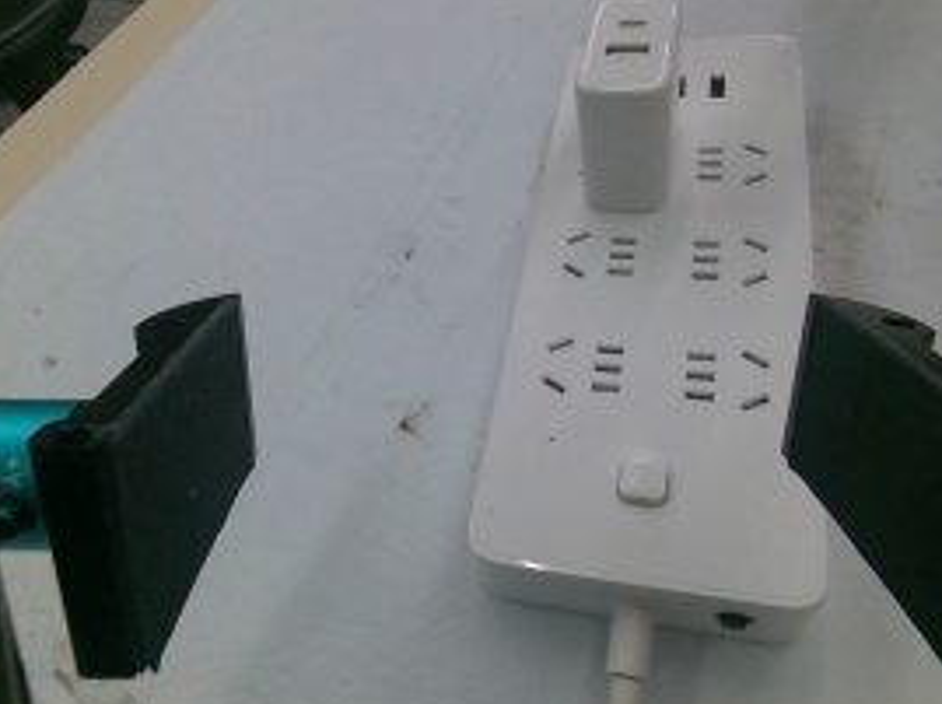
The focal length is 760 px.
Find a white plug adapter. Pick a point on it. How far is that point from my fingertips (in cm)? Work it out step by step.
Where the fingertips would meet: pixel (520, 346), depth ~ 11.2 cm
White plug adapter: pixel (628, 61), depth ~ 21.8 cm
Forward = object depth - fingertip depth = 21.8 - 11.2 = 10.6 cm
Right of the fingertips ~ 4.1 cm
Down from the fingertips ~ -8.0 cm
Distance = sqrt(forward**2 + right**2 + down**2) = sqrt(10.6**2 + 4.1**2 + (-8.0)**2) = 13.9 cm
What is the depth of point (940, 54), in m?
0.306
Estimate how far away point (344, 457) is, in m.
0.251
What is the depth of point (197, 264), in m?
0.318
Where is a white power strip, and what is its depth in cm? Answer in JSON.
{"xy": [646, 506], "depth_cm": 19.1}
